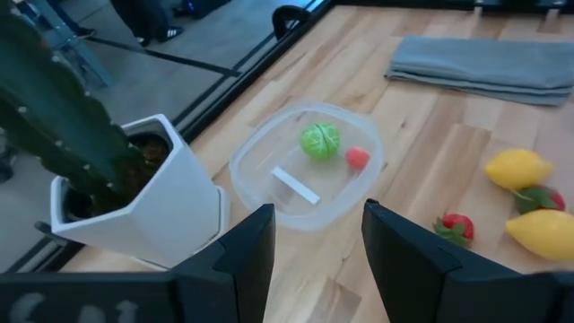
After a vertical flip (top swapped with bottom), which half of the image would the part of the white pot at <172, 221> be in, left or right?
left
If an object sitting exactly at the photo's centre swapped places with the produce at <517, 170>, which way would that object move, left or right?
right
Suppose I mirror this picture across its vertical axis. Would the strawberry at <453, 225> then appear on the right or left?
left
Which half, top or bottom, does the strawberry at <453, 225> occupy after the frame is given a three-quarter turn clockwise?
top
